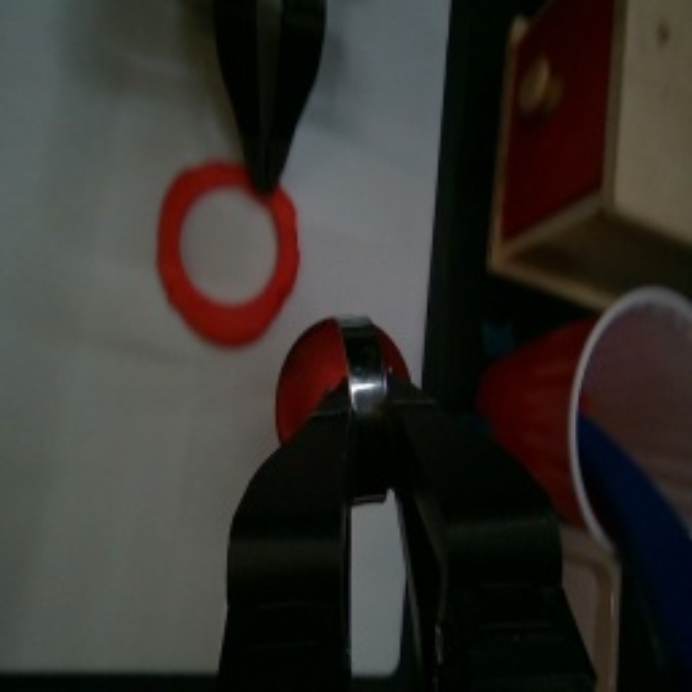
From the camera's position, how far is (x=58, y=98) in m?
0.231

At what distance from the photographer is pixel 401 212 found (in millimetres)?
281

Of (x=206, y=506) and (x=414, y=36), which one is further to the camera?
(x=414, y=36)

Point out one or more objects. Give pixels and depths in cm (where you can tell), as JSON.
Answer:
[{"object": "round metal cutter", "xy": [368, 374], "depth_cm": 11.9}, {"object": "red dough disc", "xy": [314, 371]}]

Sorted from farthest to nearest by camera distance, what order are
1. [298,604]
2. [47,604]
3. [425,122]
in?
1. [425,122]
2. [47,604]
3. [298,604]

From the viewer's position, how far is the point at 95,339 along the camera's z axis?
0.225 m

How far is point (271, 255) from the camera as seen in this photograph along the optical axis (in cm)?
25.4

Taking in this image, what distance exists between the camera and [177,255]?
9.28 inches

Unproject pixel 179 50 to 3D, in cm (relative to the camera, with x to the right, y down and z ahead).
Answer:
(-9.8, -13.3, 25.1)

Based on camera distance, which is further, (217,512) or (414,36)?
(414,36)

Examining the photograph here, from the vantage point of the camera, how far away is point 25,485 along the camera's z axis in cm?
21.0

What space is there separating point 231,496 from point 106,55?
20.1 cm

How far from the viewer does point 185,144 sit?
9.72 inches

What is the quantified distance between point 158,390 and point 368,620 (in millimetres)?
157

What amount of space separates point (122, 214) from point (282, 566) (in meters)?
0.216

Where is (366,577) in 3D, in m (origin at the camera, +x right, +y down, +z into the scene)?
(0.014, 0.102, 0.250)

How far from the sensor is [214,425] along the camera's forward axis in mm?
237

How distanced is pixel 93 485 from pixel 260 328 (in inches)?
4.18
